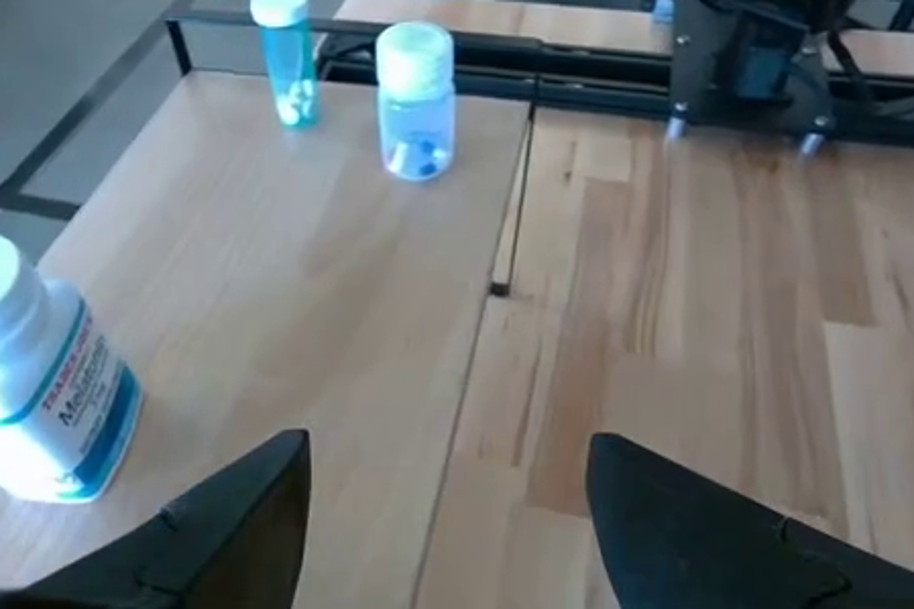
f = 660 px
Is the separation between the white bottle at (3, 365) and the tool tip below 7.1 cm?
No.

